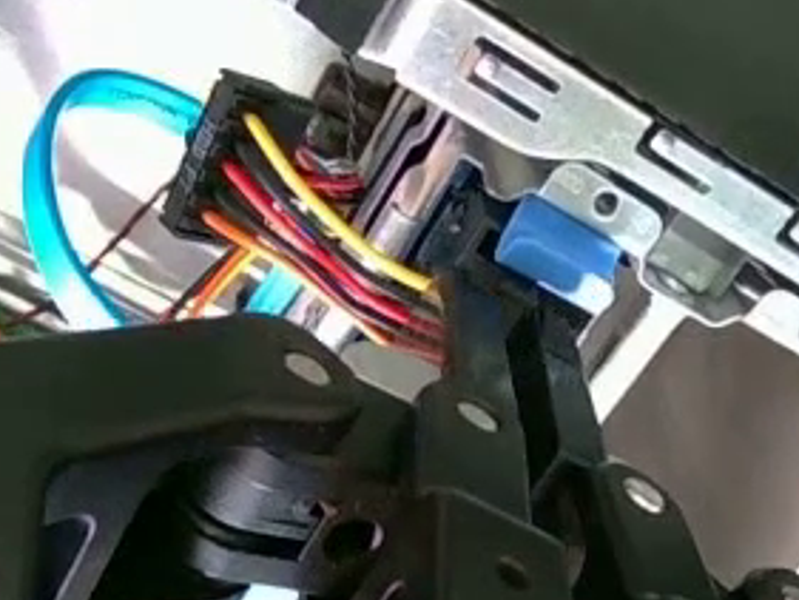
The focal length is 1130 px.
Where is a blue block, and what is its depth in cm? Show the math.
Location: (544, 245)
Endpoints: (509, 225), (612, 281)
Apparent size = sqrt((612 - 509)**2 + (281 - 225)**2) = 117 px
Physical size ~ 1.6 cm
Depth = focal length * physical size / apparent size = 1130 * 1.6 / 117 = 15.5 cm
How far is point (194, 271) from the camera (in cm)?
32.4
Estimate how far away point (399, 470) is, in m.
0.12
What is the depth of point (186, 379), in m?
0.10
